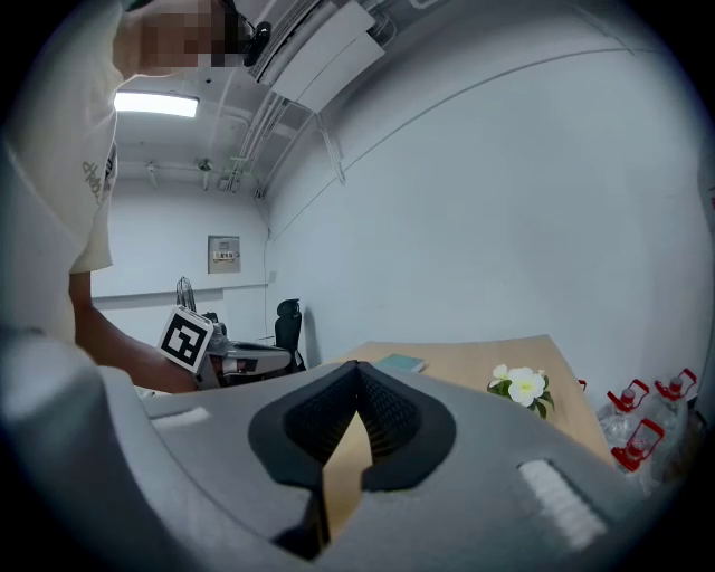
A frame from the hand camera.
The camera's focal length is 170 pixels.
Of point (234, 297) and point (361, 258), which sits deeper in the scene? Return JSON. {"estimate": "point (234, 297)"}
is point (499, 217) further away than 40 centimeters from cam
Return JSON. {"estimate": true}
Give me the direct distance from point (361, 258) to point (499, 217). [centimetres] Return JSON. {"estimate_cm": 85.7}
Looking at this photo, is point (223, 226) farther from the camera than point (344, 291)? Return JSON. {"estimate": true}
Tell me the distance from the viewpoint to point (454, 270). [centimetres] Return JSON. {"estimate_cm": 77.3}
At what distance from the camera does point (384, 164) appear (centimetres)? Return JSON. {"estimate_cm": 99.3}
How far is point (344, 291) to point (384, 164) (centimetres)? Return JSON. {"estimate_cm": 95.9}
